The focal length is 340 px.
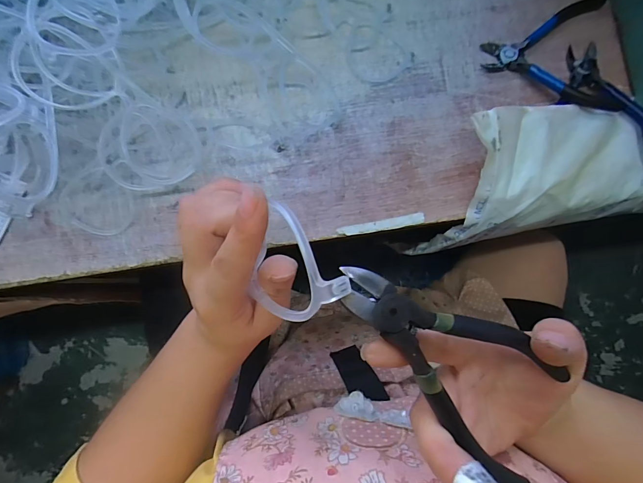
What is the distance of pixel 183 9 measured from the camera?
0.900 feet

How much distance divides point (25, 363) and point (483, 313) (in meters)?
1.28

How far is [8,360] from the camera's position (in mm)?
1014

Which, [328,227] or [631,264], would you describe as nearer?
[328,227]

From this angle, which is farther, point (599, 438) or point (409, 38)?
point (409, 38)

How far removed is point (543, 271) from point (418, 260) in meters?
0.45

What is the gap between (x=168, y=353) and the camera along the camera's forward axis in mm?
243

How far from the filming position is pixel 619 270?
97.9 centimetres

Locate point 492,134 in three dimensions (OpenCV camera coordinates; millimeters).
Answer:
(137, -85, 271)

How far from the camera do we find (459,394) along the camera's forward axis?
6.34 inches

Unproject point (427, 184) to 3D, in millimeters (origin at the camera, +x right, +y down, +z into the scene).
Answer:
(97, -52, 309)

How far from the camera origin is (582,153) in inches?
11.32

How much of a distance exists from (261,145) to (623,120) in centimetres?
32.4

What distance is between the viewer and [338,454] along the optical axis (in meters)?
0.20

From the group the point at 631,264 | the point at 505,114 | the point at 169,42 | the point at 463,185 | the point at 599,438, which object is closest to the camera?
the point at 599,438

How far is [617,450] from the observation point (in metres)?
0.21

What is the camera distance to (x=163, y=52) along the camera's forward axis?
0.34 meters

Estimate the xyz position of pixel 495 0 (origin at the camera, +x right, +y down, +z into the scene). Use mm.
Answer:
(166, -228, 328)

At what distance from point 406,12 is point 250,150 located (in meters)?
0.20

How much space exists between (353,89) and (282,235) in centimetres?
15.1

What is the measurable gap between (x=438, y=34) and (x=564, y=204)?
0.637 ft

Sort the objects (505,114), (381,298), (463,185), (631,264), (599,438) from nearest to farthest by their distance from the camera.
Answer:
(381,298)
(599,438)
(505,114)
(463,185)
(631,264)

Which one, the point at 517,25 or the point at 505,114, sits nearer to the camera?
the point at 505,114
